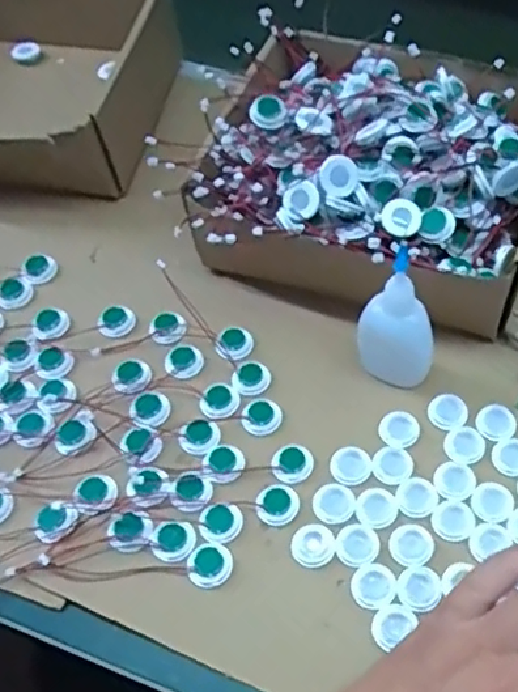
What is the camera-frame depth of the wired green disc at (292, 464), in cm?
41.0
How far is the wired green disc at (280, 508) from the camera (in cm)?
39.7
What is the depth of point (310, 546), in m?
0.384
